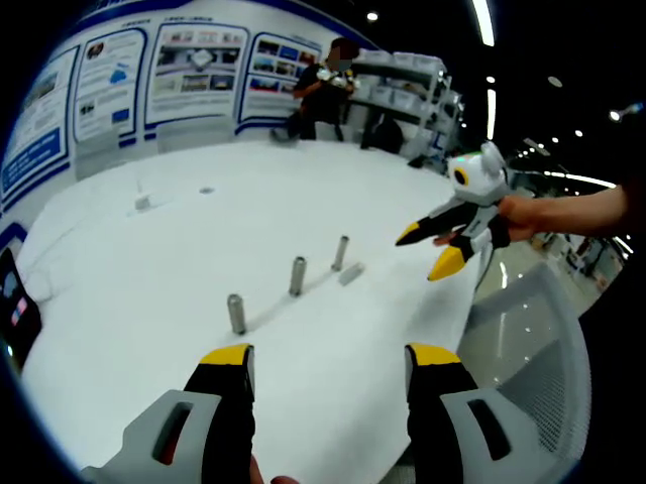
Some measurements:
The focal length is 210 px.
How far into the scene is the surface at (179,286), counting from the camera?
23.1 centimeters
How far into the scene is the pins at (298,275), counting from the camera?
24.8 centimeters
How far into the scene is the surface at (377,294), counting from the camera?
29.9 centimeters
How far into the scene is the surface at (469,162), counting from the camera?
21.3 centimeters
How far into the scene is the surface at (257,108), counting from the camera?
191.0 centimeters
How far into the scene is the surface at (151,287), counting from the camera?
21.4 centimeters
